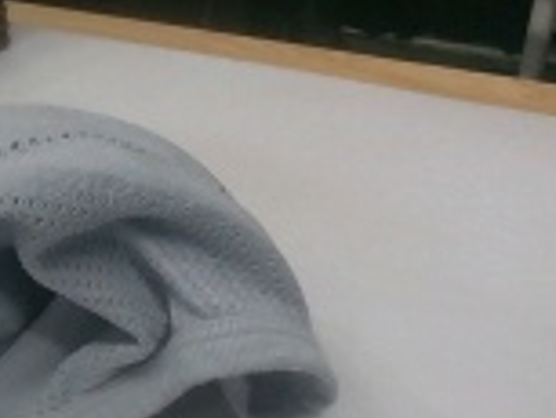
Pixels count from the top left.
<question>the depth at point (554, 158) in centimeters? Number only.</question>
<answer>41.2</answer>
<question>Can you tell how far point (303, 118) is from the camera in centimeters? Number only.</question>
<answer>44.6</answer>
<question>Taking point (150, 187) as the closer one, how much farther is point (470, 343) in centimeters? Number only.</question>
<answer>8.8</answer>
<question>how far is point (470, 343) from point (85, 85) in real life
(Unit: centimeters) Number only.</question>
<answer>29.6</answer>
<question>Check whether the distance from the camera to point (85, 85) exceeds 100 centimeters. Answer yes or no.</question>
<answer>No.</answer>
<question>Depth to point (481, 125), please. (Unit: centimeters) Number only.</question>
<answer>44.3</answer>
